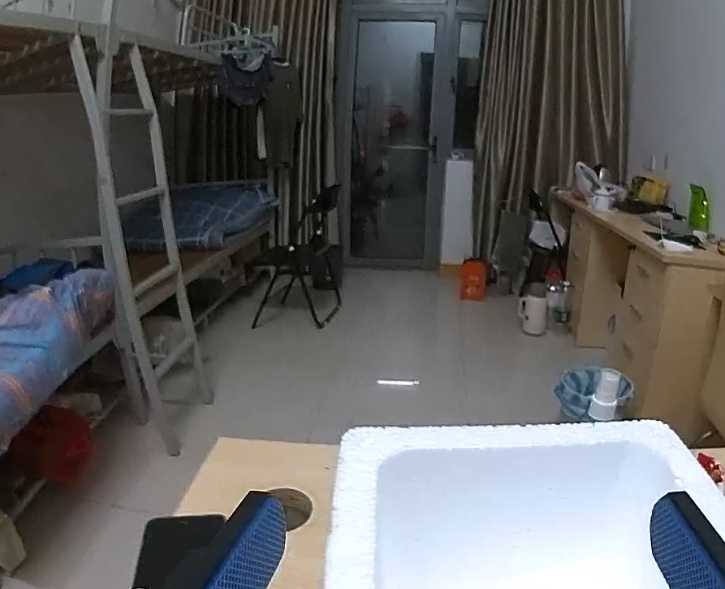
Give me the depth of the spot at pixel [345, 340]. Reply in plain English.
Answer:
Its depth is about 2.64 m.
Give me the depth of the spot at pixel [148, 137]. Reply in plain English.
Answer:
Its depth is about 3.35 m.
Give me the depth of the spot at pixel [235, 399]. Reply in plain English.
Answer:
Its depth is about 2.06 m.
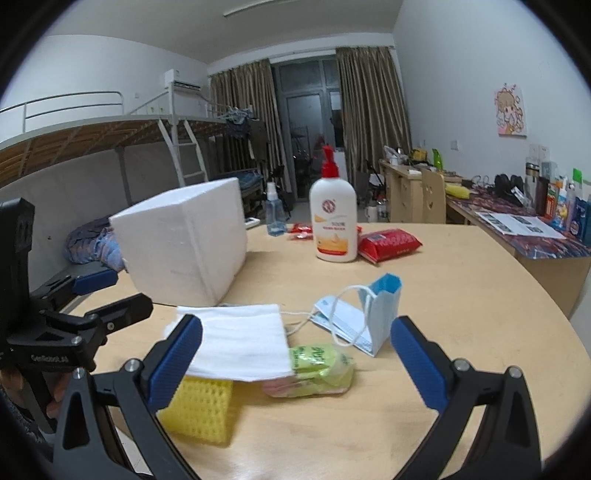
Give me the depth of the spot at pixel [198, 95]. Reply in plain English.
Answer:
Its depth is about 3.03 m.
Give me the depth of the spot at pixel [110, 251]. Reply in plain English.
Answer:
Its depth is about 1.09 m.
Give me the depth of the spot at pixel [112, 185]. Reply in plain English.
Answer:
Its depth is about 1.84 m.
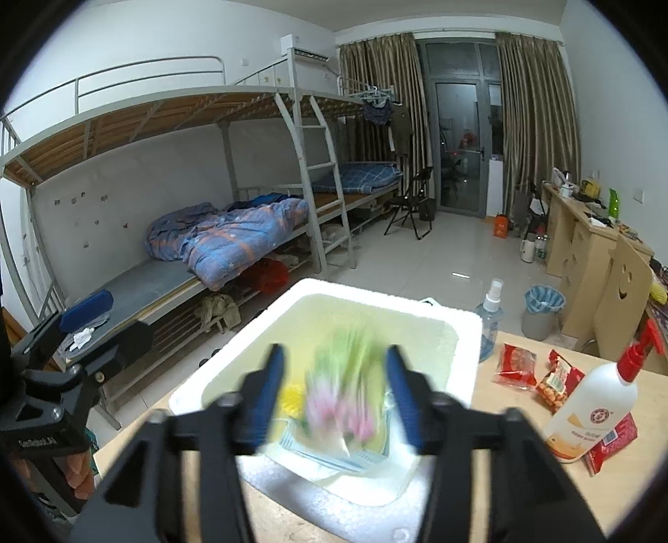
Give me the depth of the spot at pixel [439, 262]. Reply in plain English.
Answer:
Its depth is about 2.16 m.
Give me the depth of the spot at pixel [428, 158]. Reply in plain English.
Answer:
Its depth is about 3.00 m.
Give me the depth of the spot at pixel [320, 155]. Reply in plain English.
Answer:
Its depth is about 3.17 m.
